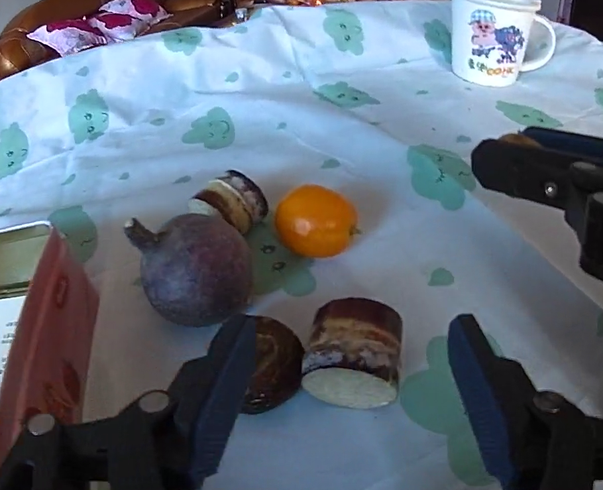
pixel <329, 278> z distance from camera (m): 0.19
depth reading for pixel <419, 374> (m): 0.15
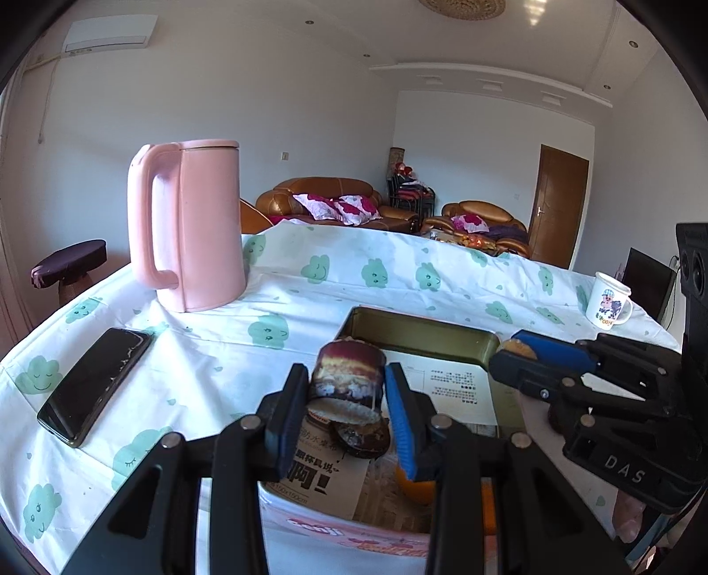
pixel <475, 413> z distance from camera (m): 0.20
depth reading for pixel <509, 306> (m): 0.40
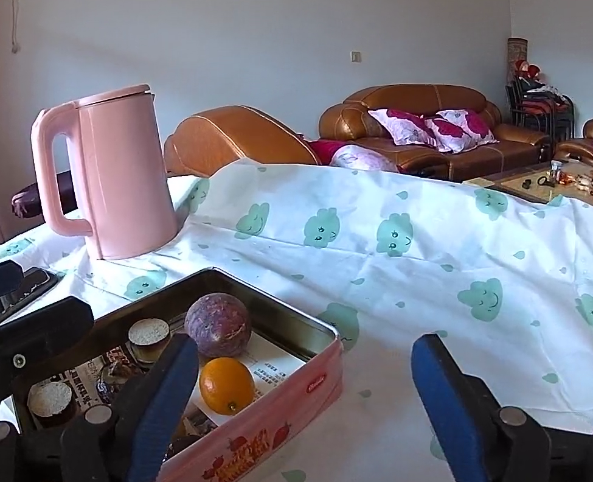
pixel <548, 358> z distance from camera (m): 0.23
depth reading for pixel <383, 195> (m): 0.45
